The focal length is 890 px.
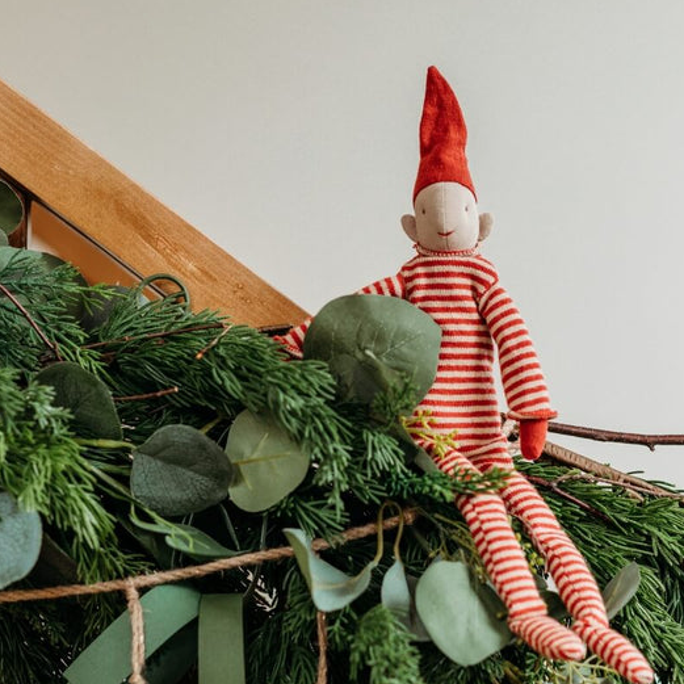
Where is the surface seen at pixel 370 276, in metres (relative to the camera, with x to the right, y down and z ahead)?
(0.04, -0.08, 1.13)

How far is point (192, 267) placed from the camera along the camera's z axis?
0.72 m

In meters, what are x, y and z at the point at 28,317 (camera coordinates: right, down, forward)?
(-0.19, -0.01, 0.54)

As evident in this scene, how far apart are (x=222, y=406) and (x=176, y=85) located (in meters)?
0.73

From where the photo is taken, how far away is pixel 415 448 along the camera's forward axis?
502mm

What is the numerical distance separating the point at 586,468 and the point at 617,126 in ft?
1.94

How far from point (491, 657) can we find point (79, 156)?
0.49 m

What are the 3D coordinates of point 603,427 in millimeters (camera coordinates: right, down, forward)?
(336, 110, 1125)

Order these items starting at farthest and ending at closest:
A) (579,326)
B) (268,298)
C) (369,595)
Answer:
(579,326) > (268,298) > (369,595)

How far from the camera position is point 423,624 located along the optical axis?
457 mm

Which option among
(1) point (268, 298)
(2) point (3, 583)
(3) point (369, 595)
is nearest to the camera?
(2) point (3, 583)

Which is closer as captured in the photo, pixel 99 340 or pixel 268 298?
pixel 99 340

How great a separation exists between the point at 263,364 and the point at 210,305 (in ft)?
0.75

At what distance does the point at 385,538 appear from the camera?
0.54m

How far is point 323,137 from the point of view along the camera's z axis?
44.9 inches

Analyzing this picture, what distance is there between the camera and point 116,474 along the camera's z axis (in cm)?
53

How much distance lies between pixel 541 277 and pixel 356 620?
723 mm

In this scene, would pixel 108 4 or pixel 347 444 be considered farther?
pixel 108 4

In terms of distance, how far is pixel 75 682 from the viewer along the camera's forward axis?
490 mm

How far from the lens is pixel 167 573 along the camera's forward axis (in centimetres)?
49

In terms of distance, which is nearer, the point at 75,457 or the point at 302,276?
the point at 75,457

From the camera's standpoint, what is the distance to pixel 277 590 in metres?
0.57

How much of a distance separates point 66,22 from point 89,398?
837 mm
